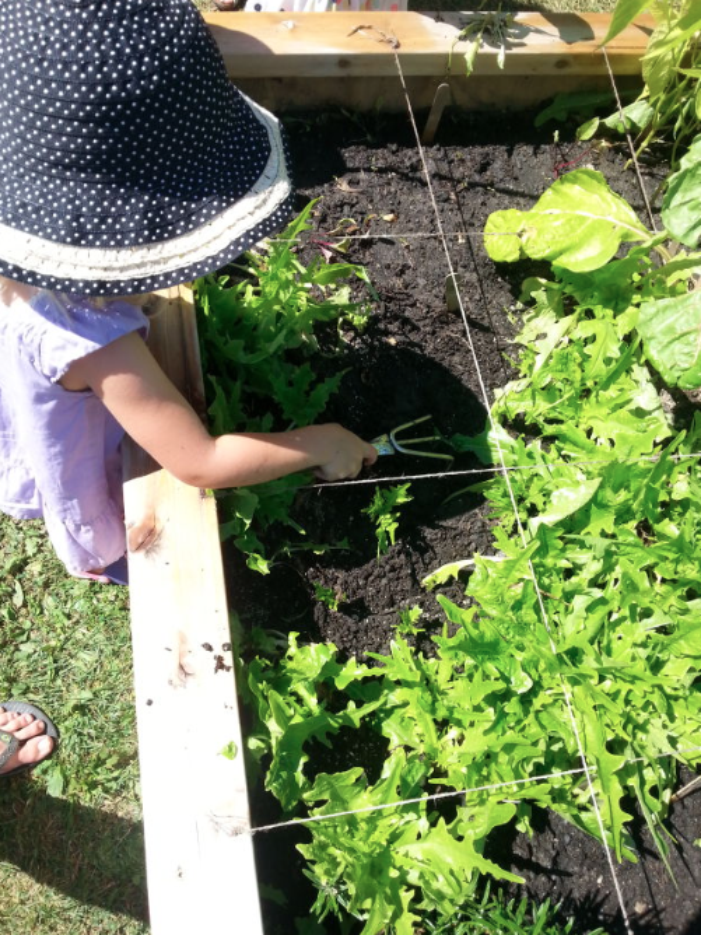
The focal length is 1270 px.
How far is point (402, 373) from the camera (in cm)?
176.7
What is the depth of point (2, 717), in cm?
175.9
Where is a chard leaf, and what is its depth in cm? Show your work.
Pixel: (567, 224)
Opposite edges: (484, 240), (634, 213)
Size in pixels = sqrt((634 - 484)**2 + (240 - 213)**2) = 152 px
True size ~ 21.0 cm
Depth = focal length * true size / size in pixels = 1270 * 21.0 / 152 = 175.5 cm
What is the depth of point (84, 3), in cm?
114.6
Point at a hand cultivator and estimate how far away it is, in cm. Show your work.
Pixel: (403, 443)
Opposite edges: (372, 440), (452, 457)
Size in pixels = sqrt((452 - 372)**2 + (457 - 440)**2) = 82 px
True size ~ 10.9 cm
Depth = focal length * true size / size in pixels = 1270 * 10.9 / 82 = 168.8 cm
